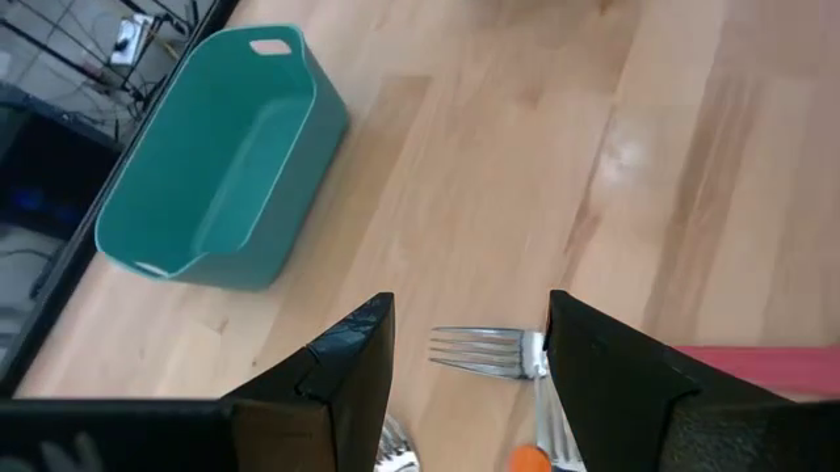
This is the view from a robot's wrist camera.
Shift needed to aim at the fork at pixel (491, 352), excluding any forward motion?
(A) right by 2.7 cm and up by 8.3 cm
(B) left by 2.7 cm and up by 8.3 cm
(C) right by 2.7 cm and down by 8.3 cm
(D) left by 2.7 cm and down by 8.3 cm
Answer: C
